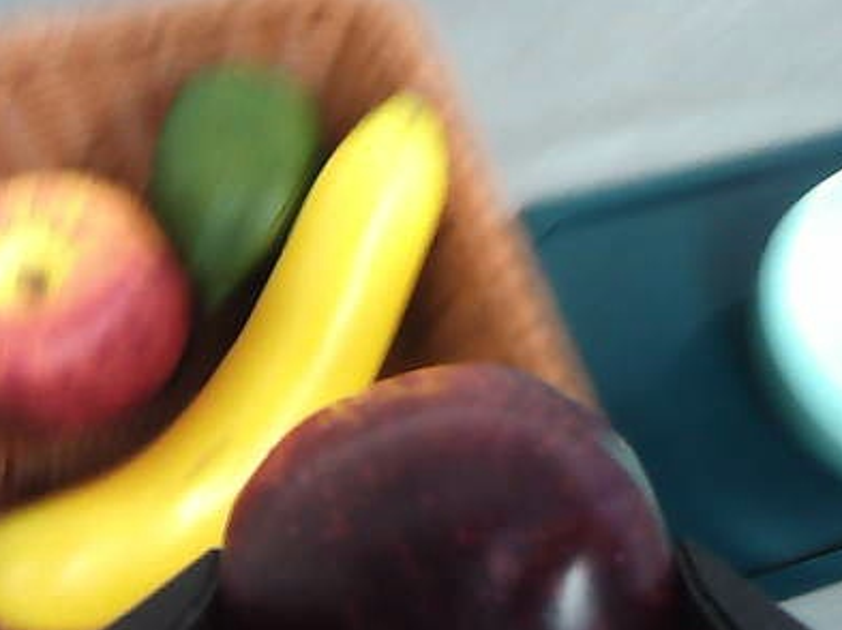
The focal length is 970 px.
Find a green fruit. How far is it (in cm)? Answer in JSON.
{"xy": [236, 170], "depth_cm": 29.6}
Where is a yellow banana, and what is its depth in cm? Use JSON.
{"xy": [215, 427], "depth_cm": 27.8}
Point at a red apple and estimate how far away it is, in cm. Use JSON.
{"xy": [56, 298], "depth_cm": 26.4}
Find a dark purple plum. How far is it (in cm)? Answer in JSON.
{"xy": [450, 607], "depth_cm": 9.4}
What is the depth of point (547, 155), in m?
0.387
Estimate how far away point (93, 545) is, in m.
0.252
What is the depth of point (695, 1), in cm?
42.7
